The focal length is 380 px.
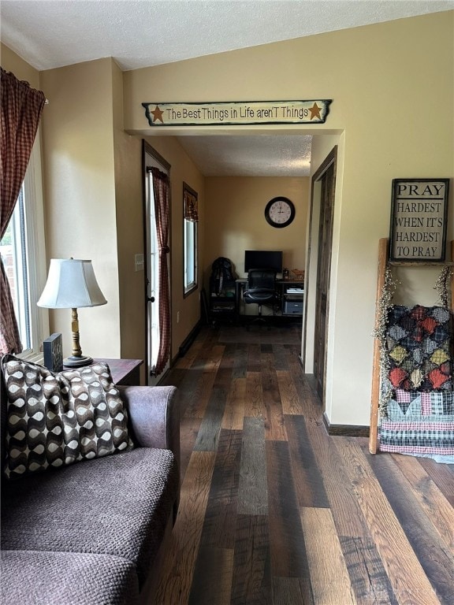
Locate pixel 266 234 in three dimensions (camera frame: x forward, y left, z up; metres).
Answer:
(6.47, -0.67, 1.17)

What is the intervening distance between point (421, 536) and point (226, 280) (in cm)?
492

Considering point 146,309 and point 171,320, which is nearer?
point 146,309

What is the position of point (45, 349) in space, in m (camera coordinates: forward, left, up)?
(1.80, 0.86, -0.22)

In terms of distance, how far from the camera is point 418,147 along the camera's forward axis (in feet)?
7.80

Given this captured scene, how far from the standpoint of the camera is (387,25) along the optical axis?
2.31m

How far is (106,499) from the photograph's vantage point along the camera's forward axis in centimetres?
126

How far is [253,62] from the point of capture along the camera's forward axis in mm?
2377

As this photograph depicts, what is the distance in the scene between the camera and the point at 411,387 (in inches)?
95.4

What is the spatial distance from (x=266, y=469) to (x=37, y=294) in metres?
1.74

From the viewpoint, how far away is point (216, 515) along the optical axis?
6.06ft

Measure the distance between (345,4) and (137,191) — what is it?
67.3 inches

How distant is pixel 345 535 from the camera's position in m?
1.74

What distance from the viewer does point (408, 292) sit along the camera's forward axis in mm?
2506

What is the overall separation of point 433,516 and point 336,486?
0.47 meters

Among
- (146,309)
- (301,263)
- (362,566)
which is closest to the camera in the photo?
(362,566)

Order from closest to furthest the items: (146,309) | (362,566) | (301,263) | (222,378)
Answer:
(362,566), (146,309), (222,378), (301,263)

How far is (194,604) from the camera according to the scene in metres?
1.40

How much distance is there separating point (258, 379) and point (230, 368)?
0.43 meters

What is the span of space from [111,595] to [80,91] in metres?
2.52

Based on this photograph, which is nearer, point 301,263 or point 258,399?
point 258,399

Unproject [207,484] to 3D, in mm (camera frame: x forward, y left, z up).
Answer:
(2080, 106, -1004)

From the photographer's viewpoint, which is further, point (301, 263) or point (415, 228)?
point (301, 263)
